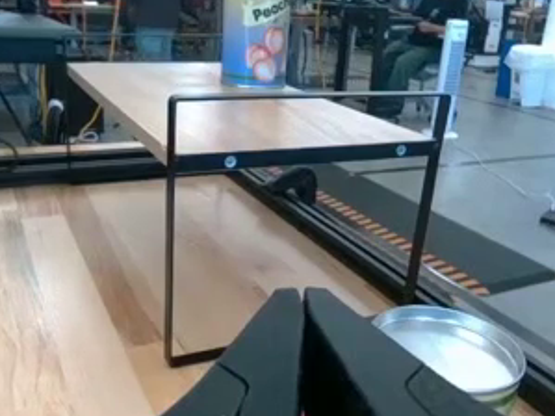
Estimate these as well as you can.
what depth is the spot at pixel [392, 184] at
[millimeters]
3558 millimetres

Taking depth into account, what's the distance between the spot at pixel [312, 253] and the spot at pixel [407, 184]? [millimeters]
3071 millimetres

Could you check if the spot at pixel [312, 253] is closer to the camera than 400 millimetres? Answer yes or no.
no

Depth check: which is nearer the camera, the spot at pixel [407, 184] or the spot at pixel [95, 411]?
the spot at pixel [95, 411]

